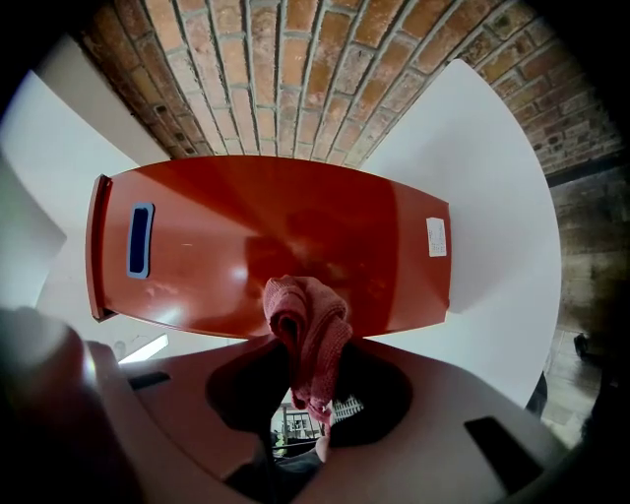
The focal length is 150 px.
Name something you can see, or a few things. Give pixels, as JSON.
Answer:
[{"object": "cloth", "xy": [307, 322]}]

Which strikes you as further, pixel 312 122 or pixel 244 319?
pixel 312 122

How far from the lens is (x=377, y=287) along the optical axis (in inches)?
5.58

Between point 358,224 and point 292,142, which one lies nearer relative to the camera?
point 358,224

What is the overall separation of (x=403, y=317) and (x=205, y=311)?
0.669ft

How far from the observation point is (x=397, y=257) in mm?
147

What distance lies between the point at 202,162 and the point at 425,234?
26.4 cm

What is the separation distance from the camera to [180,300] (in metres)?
0.107

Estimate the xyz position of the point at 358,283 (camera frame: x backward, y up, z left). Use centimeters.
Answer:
(-13.8, -2.4, -4.5)

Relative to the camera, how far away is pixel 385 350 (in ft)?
0.200

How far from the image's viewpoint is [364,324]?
139 mm

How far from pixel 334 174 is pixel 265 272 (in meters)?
0.116

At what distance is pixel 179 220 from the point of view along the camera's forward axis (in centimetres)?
10.9

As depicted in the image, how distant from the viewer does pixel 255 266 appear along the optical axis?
0.398 feet

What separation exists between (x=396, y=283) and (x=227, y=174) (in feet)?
0.664

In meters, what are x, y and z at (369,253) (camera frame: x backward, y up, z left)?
(-0.141, 0.005, -0.057)

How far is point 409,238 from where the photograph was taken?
5.96 inches

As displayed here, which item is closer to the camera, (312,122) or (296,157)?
(312,122)
